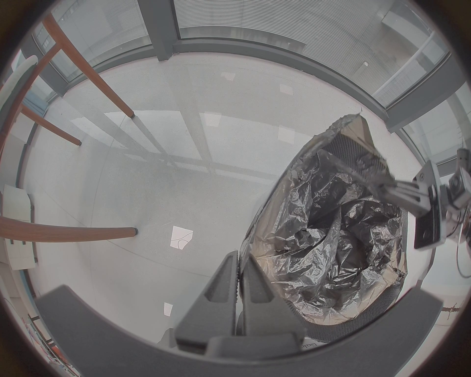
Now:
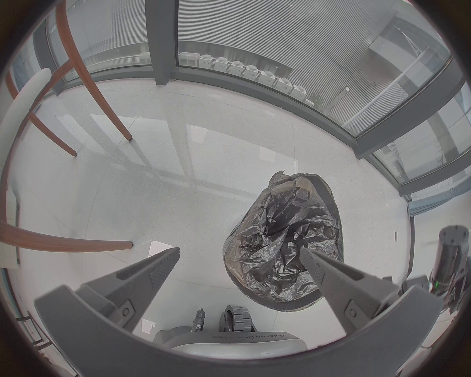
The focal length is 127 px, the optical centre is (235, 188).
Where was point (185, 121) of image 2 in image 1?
[192, 90]
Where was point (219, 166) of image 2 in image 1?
[236, 135]
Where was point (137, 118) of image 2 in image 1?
[140, 98]
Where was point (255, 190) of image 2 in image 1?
[282, 162]
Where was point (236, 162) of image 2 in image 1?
[257, 129]
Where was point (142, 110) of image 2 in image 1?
[145, 87]
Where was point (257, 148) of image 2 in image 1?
[280, 112]
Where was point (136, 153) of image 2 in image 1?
[140, 130]
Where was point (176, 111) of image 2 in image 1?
[182, 82]
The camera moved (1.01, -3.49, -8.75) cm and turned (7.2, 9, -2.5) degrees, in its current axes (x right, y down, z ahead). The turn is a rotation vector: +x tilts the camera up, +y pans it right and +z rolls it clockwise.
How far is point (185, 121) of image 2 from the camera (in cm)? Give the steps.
In image 1: (192, 90)
Lens distortion: too large to triangulate
Depth by eye ≈ 49.8 cm
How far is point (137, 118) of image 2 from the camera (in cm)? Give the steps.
In image 1: (140, 98)
Lens distortion: too large to triangulate
Depth by eye ≈ 44.7 cm
